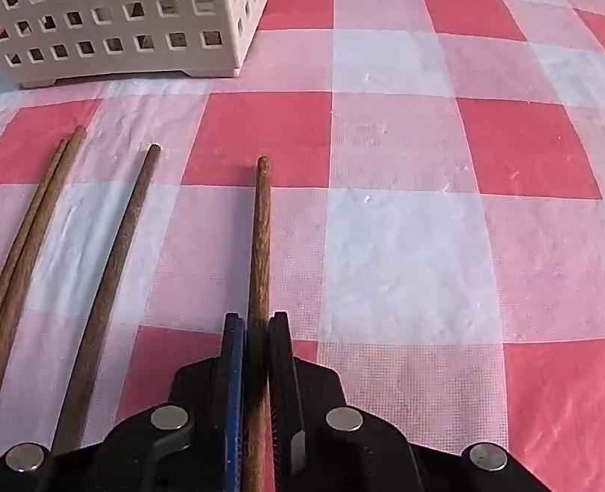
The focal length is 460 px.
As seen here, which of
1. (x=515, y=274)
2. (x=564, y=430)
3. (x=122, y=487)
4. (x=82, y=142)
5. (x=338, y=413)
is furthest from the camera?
(x=82, y=142)

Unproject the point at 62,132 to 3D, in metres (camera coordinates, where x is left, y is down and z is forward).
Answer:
(0.114, -0.054, 0.194)

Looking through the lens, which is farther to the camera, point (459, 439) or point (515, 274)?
point (515, 274)

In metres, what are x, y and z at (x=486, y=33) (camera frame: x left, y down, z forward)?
(-0.106, -0.116, 0.225)

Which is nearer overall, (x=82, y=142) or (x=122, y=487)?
(x=122, y=487)

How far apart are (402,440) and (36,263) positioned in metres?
0.142

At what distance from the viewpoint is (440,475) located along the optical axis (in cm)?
7.3

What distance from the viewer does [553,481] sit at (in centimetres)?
10.4

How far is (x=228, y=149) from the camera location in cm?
17.9

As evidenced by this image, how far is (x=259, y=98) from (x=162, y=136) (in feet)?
0.151

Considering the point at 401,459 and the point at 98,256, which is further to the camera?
the point at 98,256

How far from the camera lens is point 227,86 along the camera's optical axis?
0.203 m

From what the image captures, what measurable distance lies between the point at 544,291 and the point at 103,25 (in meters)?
0.213

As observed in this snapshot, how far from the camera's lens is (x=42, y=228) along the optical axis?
158mm

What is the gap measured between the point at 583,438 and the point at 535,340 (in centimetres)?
3.5

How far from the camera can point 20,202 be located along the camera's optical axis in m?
0.170

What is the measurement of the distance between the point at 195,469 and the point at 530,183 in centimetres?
15.4

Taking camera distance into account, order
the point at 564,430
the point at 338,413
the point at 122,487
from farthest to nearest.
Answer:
the point at 564,430, the point at 338,413, the point at 122,487

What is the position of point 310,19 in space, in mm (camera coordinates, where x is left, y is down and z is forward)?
(-7, -126, 236)

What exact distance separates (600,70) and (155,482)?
273mm

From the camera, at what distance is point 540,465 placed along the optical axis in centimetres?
10.7

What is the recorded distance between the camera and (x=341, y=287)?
14.3 centimetres

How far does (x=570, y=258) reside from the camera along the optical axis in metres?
0.143
